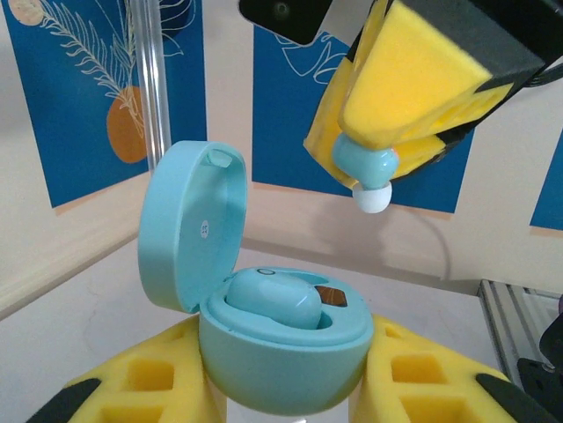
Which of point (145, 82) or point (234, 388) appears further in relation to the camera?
point (145, 82)

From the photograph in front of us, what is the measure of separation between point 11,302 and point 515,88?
0.706 meters

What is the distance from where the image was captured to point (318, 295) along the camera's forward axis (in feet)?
0.277

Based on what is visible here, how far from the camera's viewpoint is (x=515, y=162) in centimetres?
58.3

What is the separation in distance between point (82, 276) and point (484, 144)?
756mm

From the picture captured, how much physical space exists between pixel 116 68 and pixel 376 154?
728 millimetres

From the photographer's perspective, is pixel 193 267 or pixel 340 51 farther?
pixel 340 51

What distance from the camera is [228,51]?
0.690 metres

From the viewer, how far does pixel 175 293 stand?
80mm

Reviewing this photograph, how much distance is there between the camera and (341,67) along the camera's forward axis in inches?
5.85

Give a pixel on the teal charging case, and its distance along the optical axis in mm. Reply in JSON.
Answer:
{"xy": [281, 361], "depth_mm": 70}

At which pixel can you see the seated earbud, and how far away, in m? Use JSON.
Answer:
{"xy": [268, 298], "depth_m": 0.080}

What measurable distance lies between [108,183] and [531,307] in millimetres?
827

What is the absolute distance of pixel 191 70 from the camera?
2.399 ft

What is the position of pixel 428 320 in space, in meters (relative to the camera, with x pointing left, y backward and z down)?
(-0.236, -0.553, 0.178)

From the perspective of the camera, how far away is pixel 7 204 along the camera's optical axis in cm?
52.6

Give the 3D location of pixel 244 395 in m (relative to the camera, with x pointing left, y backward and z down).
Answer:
(0.008, -0.074, 0.040)

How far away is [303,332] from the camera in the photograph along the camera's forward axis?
0.072m

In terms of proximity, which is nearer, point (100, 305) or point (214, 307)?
point (214, 307)
